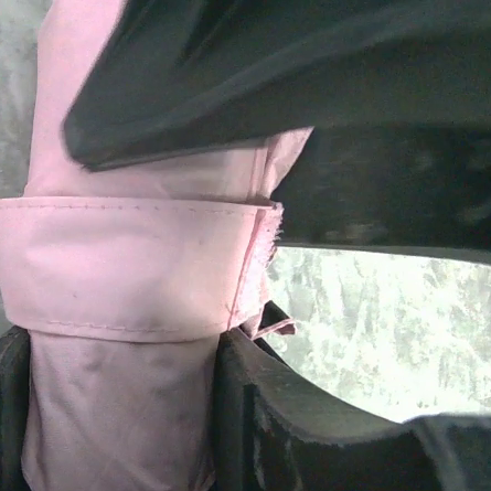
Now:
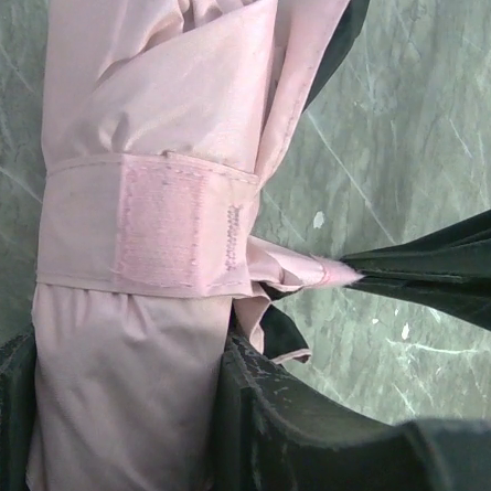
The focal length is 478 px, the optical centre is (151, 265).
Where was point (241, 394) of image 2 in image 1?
on the gripper
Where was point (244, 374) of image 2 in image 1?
on the gripper
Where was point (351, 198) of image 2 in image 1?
hidden
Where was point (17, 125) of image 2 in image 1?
out of view
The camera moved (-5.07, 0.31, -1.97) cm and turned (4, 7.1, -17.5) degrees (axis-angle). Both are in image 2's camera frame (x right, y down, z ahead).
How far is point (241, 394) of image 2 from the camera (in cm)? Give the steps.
In image 1: it moves with the camera, so can't triangulate
Depth ≈ 8.5 cm
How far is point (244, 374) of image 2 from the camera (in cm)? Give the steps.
In image 1: it moves with the camera, so can't triangulate
Depth ≈ 9.4 cm
